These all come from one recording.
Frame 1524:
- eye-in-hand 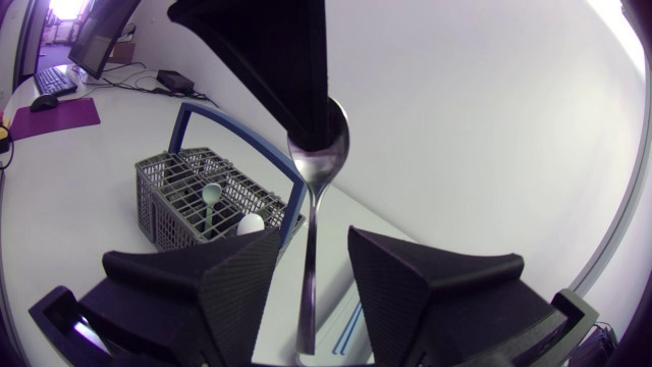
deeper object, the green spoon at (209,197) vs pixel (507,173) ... Pixel (507,173)
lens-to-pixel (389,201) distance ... 70.6 centimetres
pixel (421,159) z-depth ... 63.9 centimetres
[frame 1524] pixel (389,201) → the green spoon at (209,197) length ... 57.8 centimetres
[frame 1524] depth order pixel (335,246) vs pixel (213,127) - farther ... Pixel (213,127)
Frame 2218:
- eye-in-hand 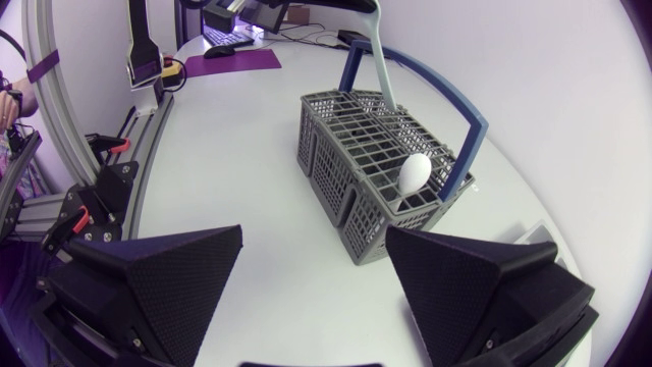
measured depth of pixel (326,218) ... 32.0 centimetres
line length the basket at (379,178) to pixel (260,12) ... 112.5 centimetres
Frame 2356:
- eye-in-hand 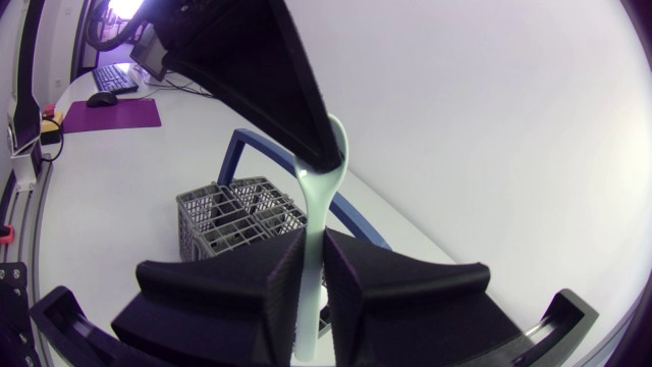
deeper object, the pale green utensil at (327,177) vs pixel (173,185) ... Pixel (173,185)
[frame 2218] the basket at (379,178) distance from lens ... 22.6 centimetres
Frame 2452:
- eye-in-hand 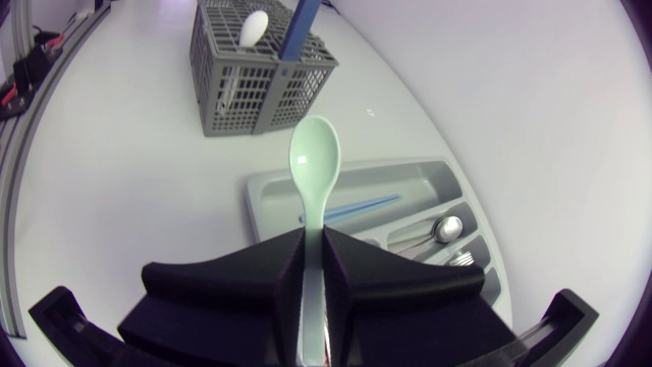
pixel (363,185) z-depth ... 32.4 centimetres
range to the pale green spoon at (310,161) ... 11.0 centimetres
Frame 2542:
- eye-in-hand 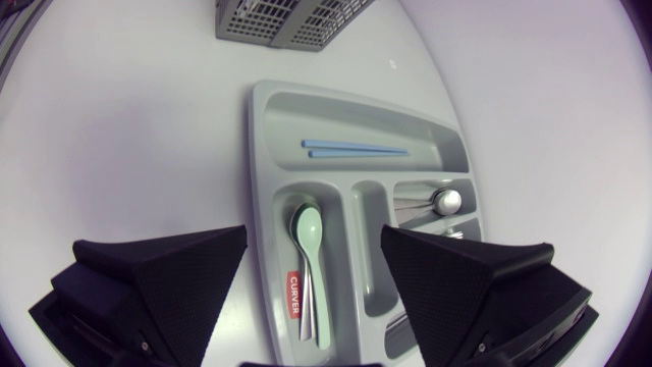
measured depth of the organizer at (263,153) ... 16.7 centimetres
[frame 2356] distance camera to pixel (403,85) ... 65.4 centimetres
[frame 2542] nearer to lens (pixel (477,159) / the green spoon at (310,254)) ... The green spoon at (310,254)
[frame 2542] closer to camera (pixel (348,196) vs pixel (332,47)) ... Pixel (348,196)
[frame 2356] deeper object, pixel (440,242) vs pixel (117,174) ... Pixel (440,242)
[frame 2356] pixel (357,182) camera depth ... 75.6 centimetres
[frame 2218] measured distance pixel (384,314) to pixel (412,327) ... 4.1 centimetres
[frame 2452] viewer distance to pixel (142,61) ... 27.6 centimetres
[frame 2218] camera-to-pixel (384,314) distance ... 22.8 centimetres
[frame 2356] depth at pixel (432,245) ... 60.2 centimetres
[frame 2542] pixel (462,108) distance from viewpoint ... 52.9 centimetres
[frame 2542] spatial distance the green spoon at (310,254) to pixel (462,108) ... 58.2 centimetres
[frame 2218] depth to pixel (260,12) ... 93.6 centimetres
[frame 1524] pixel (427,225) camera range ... 66.1 centimetres
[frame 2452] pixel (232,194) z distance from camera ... 24.1 centimetres
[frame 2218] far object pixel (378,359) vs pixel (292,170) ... Pixel (292,170)
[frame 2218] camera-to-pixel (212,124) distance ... 44.4 centimetres
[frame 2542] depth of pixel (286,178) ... 16.9 centimetres
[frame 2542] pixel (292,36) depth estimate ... 22.9 centimetres
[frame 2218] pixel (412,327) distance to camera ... 21.5 centimetres
